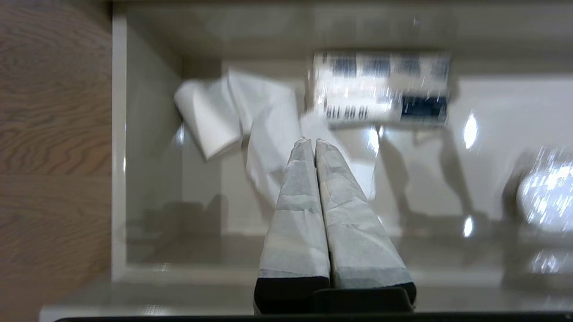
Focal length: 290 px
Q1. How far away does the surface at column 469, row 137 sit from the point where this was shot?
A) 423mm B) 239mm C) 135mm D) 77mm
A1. A

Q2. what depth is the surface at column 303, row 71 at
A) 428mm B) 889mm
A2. A

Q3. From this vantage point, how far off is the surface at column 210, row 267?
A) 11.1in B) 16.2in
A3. A

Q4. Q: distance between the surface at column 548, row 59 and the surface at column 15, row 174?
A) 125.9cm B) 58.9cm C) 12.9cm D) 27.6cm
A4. A

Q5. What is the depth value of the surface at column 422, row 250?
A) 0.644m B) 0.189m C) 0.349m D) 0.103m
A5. C

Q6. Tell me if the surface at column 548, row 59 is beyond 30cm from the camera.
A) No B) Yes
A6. B

